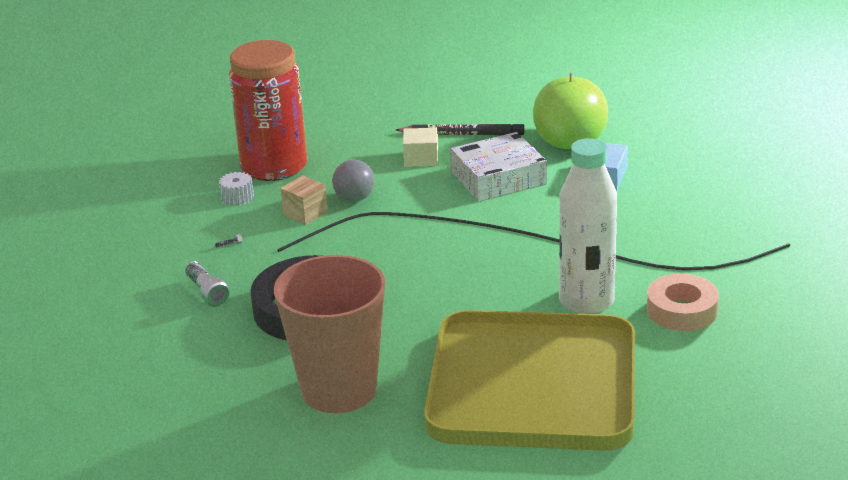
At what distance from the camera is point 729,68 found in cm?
177.6

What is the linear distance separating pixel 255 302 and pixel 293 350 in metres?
0.14

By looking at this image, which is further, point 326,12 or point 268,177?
point 326,12

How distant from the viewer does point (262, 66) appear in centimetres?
152.9

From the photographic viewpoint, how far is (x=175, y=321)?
54.75 inches

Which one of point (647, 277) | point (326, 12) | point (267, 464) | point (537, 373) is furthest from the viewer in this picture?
point (326, 12)

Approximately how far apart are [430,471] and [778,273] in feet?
1.35

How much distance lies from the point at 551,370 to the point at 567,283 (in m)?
0.10

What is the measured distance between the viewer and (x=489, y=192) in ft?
5.07

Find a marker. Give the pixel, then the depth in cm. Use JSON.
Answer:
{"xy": [471, 129], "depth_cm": 165.9}

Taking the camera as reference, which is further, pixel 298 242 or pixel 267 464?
pixel 298 242

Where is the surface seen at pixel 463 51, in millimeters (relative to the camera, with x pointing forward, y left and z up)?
(1846, -47, 226)

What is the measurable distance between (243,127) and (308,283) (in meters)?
0.34

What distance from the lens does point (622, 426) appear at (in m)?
1.23

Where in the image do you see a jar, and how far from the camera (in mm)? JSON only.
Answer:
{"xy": [268, 110], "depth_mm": 1550}

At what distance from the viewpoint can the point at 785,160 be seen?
1.59 meters

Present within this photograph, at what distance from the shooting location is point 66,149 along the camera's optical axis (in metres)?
1.68

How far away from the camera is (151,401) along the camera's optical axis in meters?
1.29

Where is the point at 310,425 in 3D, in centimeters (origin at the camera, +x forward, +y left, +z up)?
(125.6, 9.3, -15.1)
